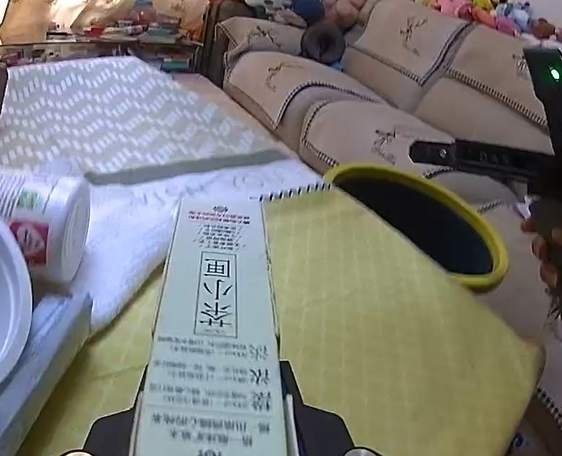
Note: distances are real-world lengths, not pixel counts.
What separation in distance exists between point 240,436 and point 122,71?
1.585 ft

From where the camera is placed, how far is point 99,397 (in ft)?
0.516

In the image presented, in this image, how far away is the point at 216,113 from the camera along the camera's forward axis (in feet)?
1.462

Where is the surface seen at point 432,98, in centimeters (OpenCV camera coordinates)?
(69.3, -59.0, 185.5)

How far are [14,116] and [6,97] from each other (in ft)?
0.134

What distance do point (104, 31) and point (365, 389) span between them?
2724mm

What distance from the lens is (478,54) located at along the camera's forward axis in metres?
1.693

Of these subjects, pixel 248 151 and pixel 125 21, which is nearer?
pixel 248 151

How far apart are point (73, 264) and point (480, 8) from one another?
2218 mm

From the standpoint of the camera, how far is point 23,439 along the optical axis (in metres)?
0.118

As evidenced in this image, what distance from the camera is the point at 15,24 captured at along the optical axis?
217.5 cm

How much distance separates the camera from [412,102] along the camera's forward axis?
194.7 cm

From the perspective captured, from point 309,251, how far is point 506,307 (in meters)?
0.864

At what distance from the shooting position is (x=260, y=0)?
7.441ft

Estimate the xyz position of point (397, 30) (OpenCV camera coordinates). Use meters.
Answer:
(0.624, -1.013, 2.049)

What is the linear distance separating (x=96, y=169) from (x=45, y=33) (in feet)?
8.711

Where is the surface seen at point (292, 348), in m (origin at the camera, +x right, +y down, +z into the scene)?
(0.006, 0.059, 0.212)

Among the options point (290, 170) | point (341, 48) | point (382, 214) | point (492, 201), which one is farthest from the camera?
point (341, 48)

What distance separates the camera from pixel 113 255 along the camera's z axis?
20.7cm

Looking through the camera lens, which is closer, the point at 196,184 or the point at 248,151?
the point at 196,184

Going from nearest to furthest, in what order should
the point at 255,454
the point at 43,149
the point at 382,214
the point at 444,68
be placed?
1. the point at 255,454
2. the point at 43,149
3. the point at 382,214
4. the point at 444,68

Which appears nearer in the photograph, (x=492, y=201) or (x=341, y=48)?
(x=492, y=201)

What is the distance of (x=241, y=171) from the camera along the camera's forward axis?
0.359 meters
